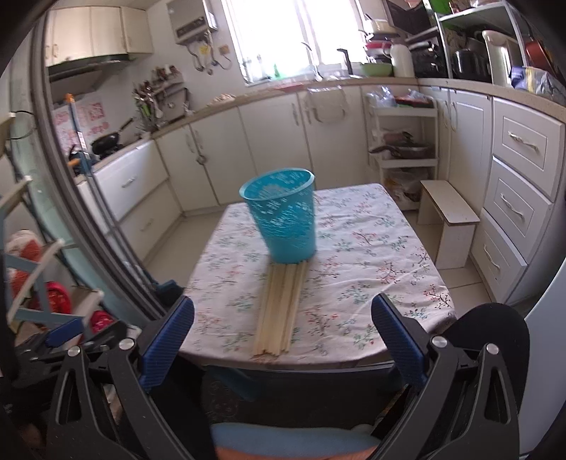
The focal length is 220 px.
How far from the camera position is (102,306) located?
44.1cm

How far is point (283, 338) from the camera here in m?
0.300

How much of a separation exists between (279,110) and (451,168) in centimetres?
99.6

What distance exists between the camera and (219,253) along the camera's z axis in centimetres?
51.5

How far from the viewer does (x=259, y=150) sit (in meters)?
1.301

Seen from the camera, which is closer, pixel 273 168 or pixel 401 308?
pixel 401 308

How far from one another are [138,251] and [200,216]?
613 millimetres

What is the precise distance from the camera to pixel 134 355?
0.059m

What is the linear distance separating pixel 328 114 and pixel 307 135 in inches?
8.53

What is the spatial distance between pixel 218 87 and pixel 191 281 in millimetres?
1758

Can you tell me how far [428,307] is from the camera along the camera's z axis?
0.863ft

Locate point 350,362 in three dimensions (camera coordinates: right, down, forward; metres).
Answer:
(0.089, 0.166, 0.244)

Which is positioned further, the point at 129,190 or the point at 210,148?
the point at 210,148

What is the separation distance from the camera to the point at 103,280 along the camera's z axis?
0.470m

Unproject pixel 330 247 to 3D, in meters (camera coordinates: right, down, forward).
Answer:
(0.098, 0.022, 0.447)

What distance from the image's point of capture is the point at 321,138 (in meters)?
1.193

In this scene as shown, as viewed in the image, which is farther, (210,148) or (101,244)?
(210,148)

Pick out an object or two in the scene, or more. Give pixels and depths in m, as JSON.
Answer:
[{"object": "floral-clothed bench", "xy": [371, 248], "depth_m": 0.414}]
